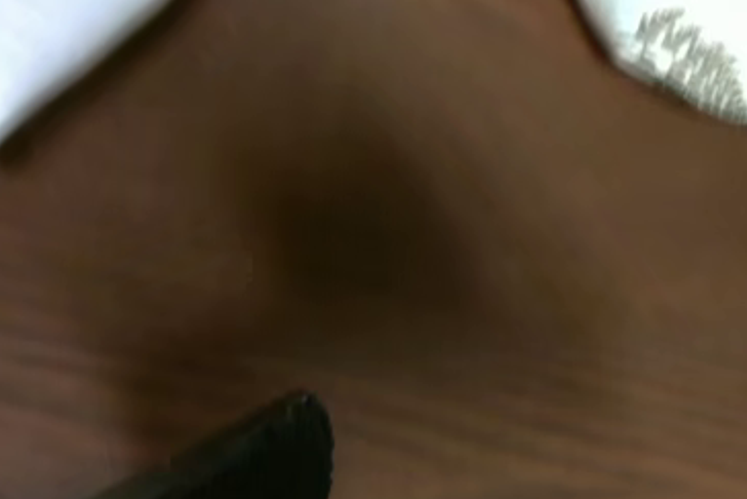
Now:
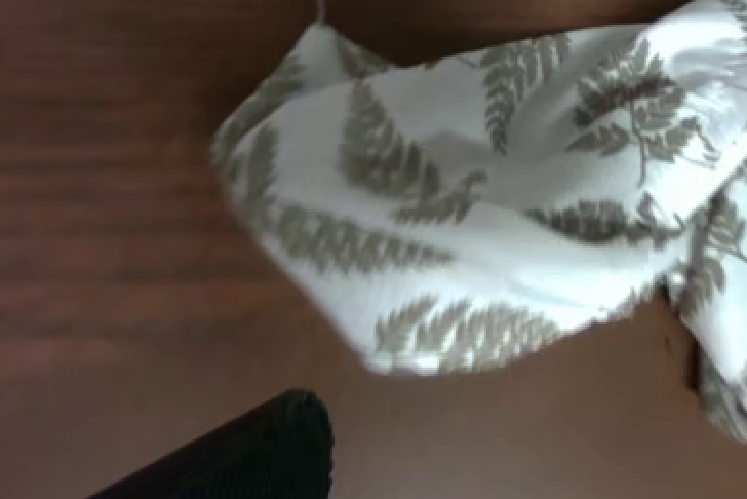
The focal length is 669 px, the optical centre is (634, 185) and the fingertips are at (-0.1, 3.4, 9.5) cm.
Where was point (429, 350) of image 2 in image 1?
[669, 51]
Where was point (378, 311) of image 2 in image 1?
[644, 10]
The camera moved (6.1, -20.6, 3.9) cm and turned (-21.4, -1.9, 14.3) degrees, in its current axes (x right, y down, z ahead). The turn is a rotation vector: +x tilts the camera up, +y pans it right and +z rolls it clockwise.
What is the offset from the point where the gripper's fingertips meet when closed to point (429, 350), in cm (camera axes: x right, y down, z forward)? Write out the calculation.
In image 1: (669, 51)
Lens distortion: small
Corrected for the turn = (669, 51) rotated by (21.4, 1.9, -14.3) degrees = (624, -251)
Parallax in y = -251 - 350 = -601 px
Pixels from centre = -251 - 185 = -436 px
Depth = (focal length × move down - pixels from centre × move ahead) / parallax = (669 × (-20.6) - (-436) × 3.9) / (-601) = (-13781.4 - (-1700.4)) / (-601) = -12081 / (-601) = 20.1 cm
Right of the camera = (x - centre x) × depth / focal length = (429 - 634) × 20.1 / 669 = -6.2 cm
Down from the camera = (y - centre y) × depth / focal length = (350 - 185) × 20.1 / 669 = 5.0 cm
Offset = (right, down, depth) - fingertips = (-6.2, 5.0, 20.1) - (-0.1, 3.4, 9.5) = (-6.1, 1.6, 10.6) cm
Is that point where the fingertips would close? no
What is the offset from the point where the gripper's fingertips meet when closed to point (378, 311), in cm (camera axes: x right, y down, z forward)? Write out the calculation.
In image 1: (644, 10)
Lens distortion: small
Corrected for the turn = (644, 10) rotated by (21.4, 1.9, -14.3) degrees = (583, -298)
Parallax in y = -298 - 311 = -609 px
Pixels from centre = -298 - 185 = -483 px
Depth = (focal length × move down - pixels from centre × move ahead) / parallax = (669 × (-20.6) - (-483) × 3.9) / (-609) = (-13781.4 - (-1883.7)) / (-609) = -11897.7 / (-609) = 19.5 cm
Right of the camera = (x - centre x) × depth / focal length = (378 - 634) × 19.5 / 669 = -7.5 cm
Down from the camera = (y - centre y) × depth / focal length = (311 - 185) × 19.5 / 669 = 3.7 cm
Offset = (right, down, depth) - fingertips = (-7.5, 3.7, 19.5) - (-0.1, 3.4, 9.5) = (-7.4, 0.3, 10.0) cm
Is that point where the fingertips would close? no
